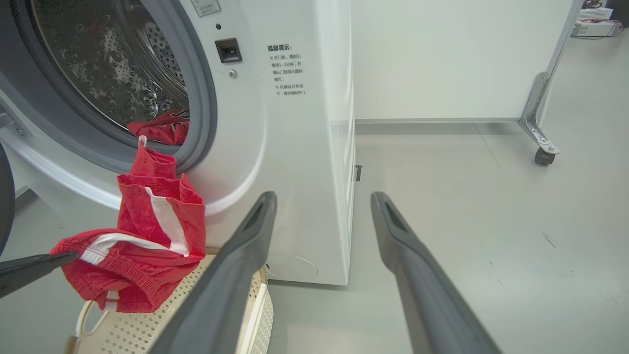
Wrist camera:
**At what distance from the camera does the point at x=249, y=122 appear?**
Approx. 28.1 cm

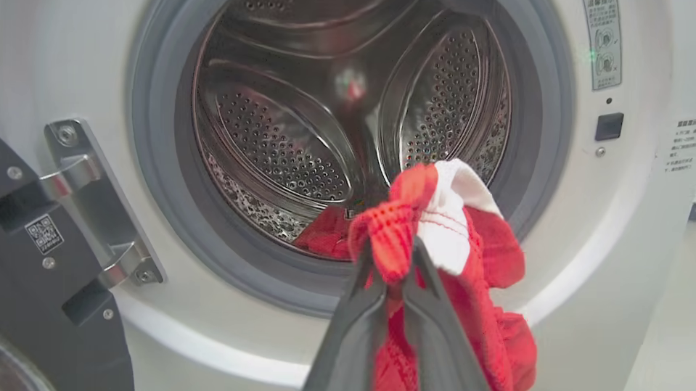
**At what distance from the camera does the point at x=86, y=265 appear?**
Approx. 22.6 cm

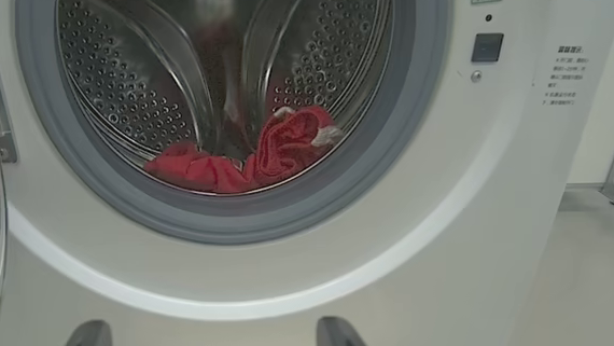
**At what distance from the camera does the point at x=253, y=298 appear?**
Approx. 50.4 cm

